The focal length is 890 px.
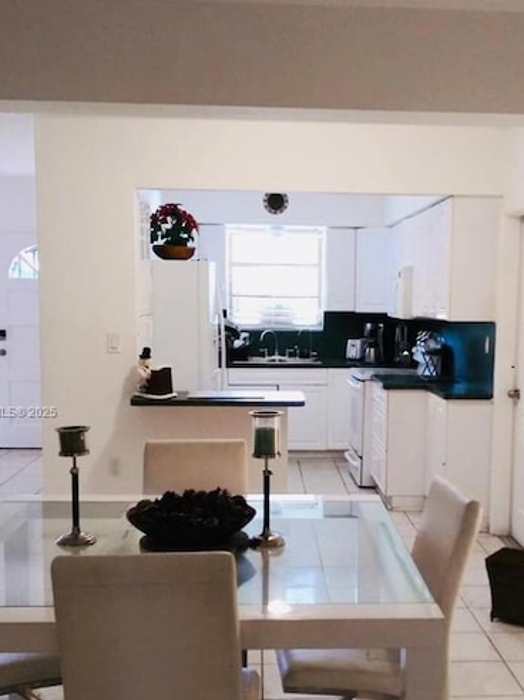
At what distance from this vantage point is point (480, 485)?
17.7 feet

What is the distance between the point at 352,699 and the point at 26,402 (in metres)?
6.65

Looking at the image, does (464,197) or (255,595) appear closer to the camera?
(255,595)

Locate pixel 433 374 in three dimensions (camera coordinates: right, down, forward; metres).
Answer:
(1.26, 0.18, 6.48)

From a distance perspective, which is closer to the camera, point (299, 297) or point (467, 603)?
point (467, 603)

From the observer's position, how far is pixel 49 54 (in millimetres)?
3135

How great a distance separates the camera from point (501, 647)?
3660 mm

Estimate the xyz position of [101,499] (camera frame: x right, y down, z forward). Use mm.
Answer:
(-573, 539, 3219)

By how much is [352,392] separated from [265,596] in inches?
207

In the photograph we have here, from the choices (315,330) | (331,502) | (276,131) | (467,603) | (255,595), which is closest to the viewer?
(255,595)

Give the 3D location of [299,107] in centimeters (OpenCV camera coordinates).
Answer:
(13, -84, 315)

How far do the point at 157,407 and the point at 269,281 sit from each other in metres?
3.47

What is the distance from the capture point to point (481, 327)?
5.73m

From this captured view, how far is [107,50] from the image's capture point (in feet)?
10.3

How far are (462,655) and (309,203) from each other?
5.08m

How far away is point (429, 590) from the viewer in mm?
2385

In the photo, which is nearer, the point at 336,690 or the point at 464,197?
the point at 336,690

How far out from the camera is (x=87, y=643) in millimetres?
1903

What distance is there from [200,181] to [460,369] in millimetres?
2328

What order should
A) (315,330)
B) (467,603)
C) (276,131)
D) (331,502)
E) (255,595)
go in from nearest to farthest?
1. (255,595)
2. (331,502)
3. (467,603)
4. (276,131)
5. (315,330)

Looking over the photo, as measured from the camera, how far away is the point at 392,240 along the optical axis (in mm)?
7696

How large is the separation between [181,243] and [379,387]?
1703mm

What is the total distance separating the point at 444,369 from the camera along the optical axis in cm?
650
